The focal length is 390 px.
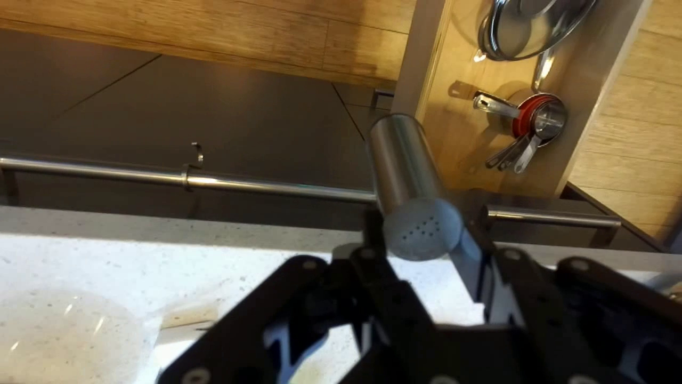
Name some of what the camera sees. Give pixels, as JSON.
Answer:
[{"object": "glass lid", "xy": [533, 34]}]

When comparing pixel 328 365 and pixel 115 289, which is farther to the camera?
pixel 328 365

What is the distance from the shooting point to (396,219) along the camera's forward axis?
0.489 ft

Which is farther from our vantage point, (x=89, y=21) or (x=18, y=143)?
(x=89, y=21)

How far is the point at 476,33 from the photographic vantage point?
0.556 metres

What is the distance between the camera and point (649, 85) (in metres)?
1.354

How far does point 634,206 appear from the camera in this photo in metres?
1.604

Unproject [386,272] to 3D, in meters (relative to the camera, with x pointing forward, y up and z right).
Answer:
(0.114, -0.023, 0.013)

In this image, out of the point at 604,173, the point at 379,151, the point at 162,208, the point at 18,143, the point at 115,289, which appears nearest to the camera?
the point at 379,151

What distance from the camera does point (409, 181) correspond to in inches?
6.12

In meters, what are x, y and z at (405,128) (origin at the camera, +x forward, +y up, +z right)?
(0.195, 0.032, 0.031)

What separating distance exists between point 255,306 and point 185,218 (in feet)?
0.849

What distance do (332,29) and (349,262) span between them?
1.082 m

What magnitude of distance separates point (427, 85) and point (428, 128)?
13.1cm

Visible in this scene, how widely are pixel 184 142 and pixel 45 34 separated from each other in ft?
2.683

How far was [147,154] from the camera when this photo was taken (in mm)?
446

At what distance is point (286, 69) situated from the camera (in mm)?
1130

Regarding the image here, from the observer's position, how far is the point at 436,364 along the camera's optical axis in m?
0.073
